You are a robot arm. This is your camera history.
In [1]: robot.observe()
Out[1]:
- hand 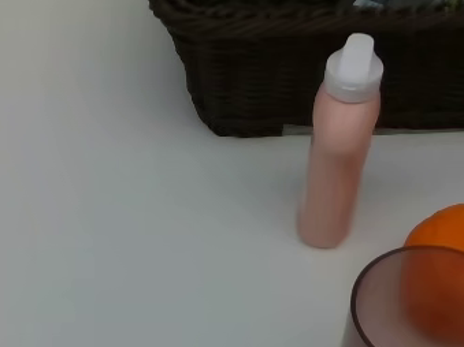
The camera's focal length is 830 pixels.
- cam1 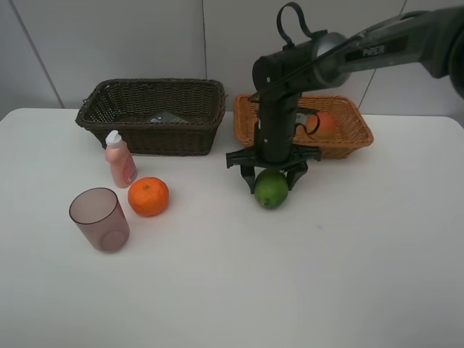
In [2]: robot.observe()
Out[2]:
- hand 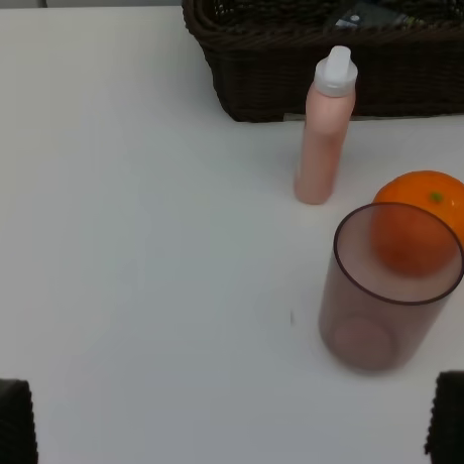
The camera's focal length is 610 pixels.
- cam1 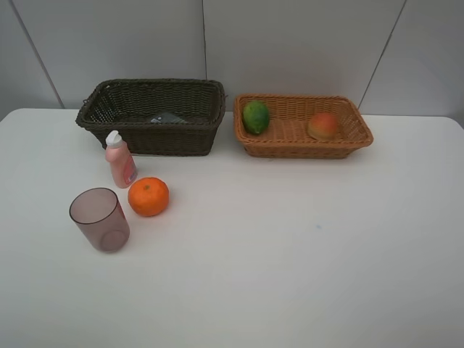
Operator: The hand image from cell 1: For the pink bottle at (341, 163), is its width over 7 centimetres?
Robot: no
